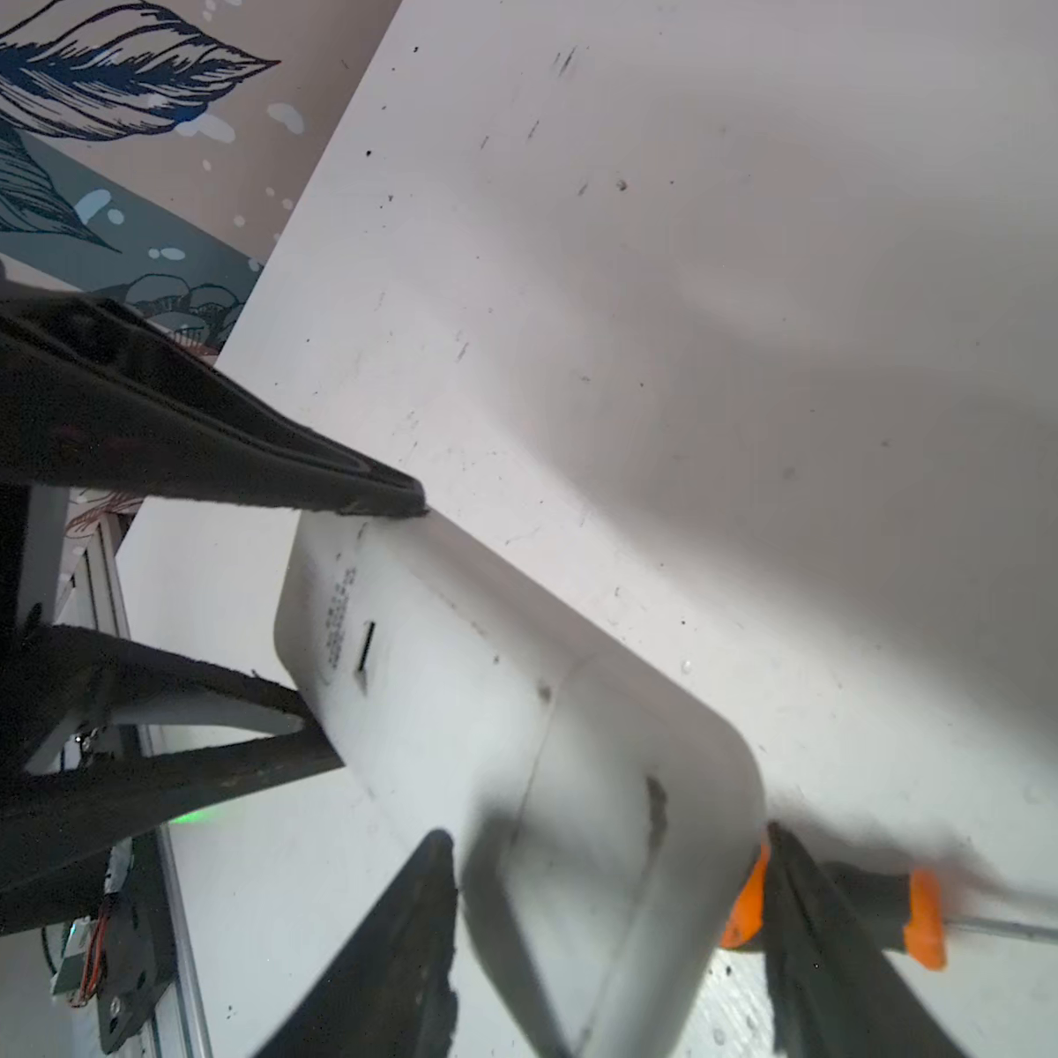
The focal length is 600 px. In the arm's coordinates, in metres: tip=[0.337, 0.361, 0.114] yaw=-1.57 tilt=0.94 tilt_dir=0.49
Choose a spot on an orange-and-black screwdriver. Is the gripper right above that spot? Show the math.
Orange-and-black screwdriver: pixel (897, 901)
Spot straight below the gripper: (603, 858)
Offset right in the picture: about 0.029 m
Offset up in the picture: about -0.018 m
Picture right, in the arm's axes = (cos(yaw), sin(yaw)) = (cos(-1.57), sin(-1.57)) = (0.001, -1.000)
Picture up, in the arm's axes = (-sin(yaw), cos(yaw)) = (1.000, 0.001)
Move = offset right * picture right + offset up * picture up = 0.029 * (0.001, -1.000) + (-0.018) * (1.000, 0.001) = (-0.018, -0.029) m
New position = tip + move = (0.337, 0.361) + (-0.018, -0.029) = (0.319, 0.332) m
Distance to move = sqrt((-0.018)^2 + (-0.029)^2) = 0.034 m
Lined up (within 0.02 m)? 0.034 >= 0.02, so no
